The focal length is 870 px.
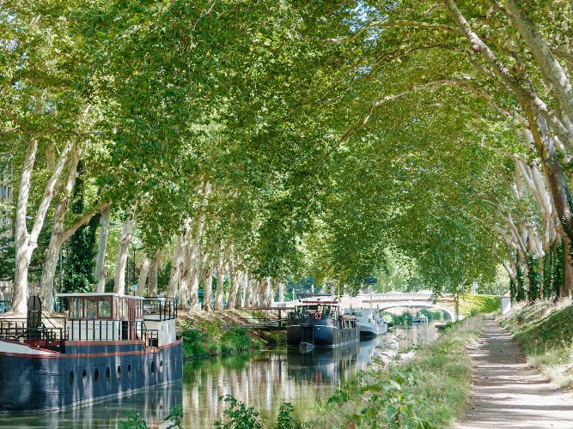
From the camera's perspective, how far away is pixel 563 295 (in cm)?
3477

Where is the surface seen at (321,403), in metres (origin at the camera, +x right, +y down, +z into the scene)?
(0.89, 4.80, 22.10)

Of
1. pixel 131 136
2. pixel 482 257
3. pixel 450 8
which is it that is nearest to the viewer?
pixel 131 136

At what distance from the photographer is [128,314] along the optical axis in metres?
32.4

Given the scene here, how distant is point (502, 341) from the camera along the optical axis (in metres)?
36.4

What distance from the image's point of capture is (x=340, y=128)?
27.6m

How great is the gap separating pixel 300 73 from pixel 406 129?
11.8 metres

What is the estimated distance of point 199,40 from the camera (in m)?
17.2

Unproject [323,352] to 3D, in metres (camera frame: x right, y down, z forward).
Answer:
(2.50, 9.37, 59.24)

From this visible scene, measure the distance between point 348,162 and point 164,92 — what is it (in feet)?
64.6

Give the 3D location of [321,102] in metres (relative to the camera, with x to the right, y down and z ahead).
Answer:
(0.94, -3.00, 23.37)

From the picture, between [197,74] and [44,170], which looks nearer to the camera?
[197,74]

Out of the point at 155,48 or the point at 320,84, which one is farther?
the point at 320,84

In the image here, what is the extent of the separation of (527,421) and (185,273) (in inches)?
1745

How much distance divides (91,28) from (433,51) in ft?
46.2

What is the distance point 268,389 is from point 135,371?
198 inches

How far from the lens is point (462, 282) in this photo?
2254 inches

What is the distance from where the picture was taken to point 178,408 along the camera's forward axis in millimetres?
15234

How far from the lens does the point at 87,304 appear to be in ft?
100.0

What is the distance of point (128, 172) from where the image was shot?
56.1ft

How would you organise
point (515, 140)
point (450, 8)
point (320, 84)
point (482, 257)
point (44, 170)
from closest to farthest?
point (450, 8), point (320, 84), point (515, 140), point (44, 170), point (482, 257)

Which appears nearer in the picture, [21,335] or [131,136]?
[131,136]

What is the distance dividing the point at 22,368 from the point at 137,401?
16.7 feet
